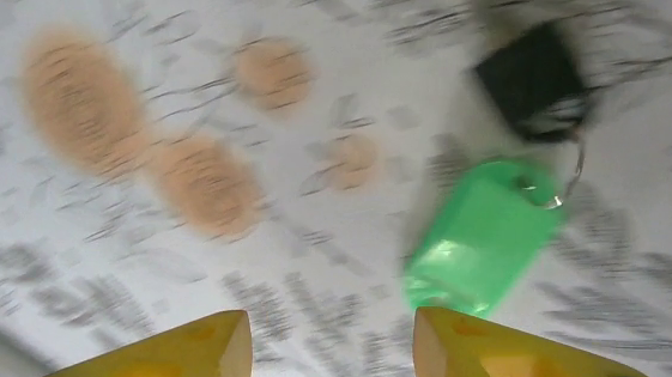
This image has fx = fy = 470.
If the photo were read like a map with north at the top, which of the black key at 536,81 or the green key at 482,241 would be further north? the black key
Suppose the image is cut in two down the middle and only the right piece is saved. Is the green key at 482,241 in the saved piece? yes
